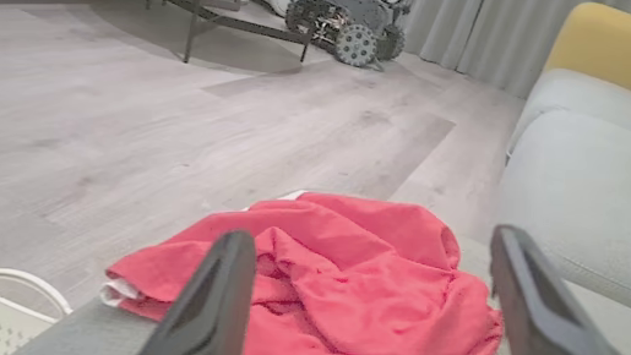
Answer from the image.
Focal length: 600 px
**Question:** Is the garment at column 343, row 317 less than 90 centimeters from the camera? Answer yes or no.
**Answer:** Yes

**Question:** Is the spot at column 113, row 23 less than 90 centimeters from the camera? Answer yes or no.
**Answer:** No

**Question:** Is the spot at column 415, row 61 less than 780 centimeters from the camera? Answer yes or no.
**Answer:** Yes

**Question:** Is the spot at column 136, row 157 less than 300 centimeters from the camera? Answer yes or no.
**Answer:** Yes

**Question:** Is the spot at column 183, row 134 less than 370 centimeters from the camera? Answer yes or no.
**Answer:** Yes

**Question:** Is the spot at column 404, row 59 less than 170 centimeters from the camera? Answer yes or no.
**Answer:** No

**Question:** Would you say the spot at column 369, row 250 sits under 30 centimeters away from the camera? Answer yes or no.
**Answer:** No

